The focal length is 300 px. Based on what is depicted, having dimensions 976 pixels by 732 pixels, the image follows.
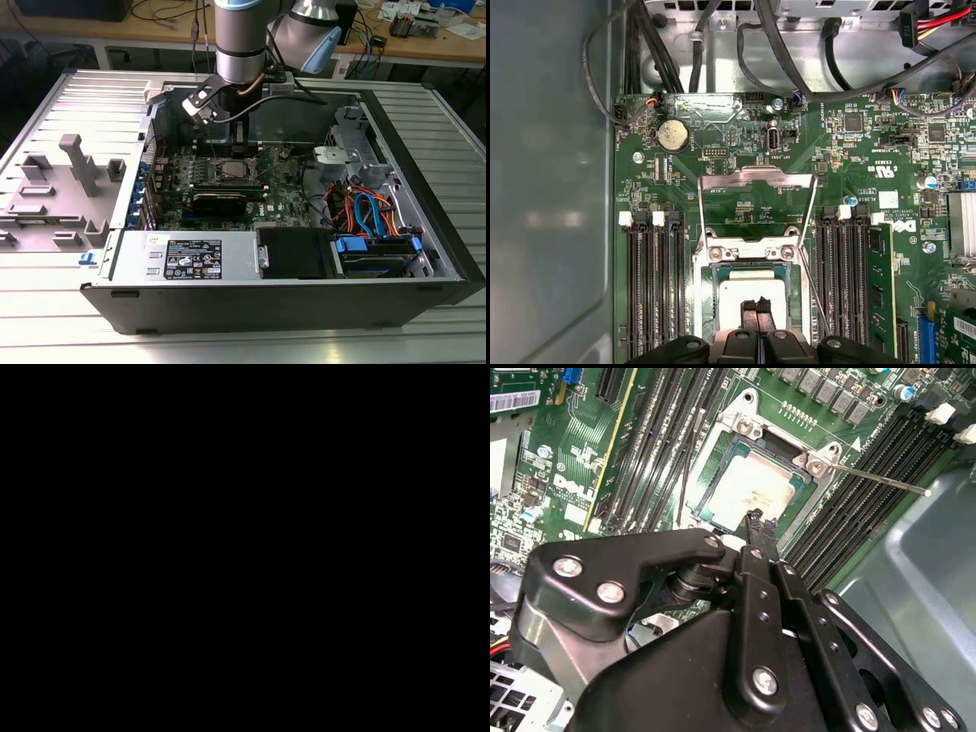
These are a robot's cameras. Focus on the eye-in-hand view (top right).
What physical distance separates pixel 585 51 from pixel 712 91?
88 millimetres

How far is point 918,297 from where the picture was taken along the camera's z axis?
200 mm

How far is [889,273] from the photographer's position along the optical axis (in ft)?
0.559

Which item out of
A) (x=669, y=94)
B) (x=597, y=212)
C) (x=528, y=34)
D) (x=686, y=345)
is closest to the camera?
(x=686, y=345)

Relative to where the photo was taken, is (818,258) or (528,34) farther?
(818,258)

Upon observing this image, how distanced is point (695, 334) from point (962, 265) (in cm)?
18.5

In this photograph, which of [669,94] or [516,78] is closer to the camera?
[516,78]

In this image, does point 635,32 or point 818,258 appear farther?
point 635,32

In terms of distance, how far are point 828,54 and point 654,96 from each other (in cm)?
12.5

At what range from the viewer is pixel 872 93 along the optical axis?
0.204 m

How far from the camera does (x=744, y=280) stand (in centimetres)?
19.0

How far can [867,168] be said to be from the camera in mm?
204

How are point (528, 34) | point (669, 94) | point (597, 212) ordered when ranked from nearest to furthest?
point (528, 34) → point (597, 212) → point (669, 94)

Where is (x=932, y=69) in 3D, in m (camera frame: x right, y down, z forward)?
(0.150, -0.087, 0.222)

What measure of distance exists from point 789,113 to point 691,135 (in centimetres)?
6.8

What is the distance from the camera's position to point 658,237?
0.640ft

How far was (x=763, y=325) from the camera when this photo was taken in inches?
4.87

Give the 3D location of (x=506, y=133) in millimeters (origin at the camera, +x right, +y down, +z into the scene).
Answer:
(-81, -19, 107)

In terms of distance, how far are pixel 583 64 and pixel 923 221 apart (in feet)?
0.763

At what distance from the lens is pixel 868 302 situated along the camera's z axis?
0.192 metres

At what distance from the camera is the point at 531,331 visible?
0.387ft

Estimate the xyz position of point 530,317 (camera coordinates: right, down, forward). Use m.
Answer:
(-0.080, 0.052, 0.118)

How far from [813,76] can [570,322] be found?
0.711 feet
